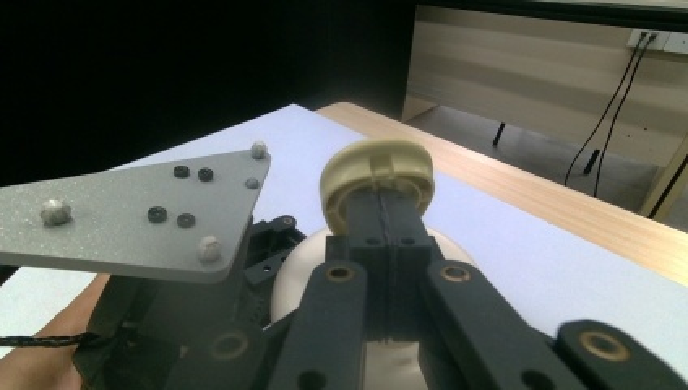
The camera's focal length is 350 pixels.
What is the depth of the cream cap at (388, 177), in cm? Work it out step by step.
Real span ≈ 3.6 cm
Endpoints: (320, 193), (432, 167)
Apparent span = √((432 - 320)² + (193 - 167)²) = 115 px
Distance from the camera = focal length × real span / apparent span = 350 × 3.6 / 115 = 11.0 cm
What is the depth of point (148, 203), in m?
0.090
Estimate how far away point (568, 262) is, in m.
0.275
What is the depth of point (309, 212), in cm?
33.8
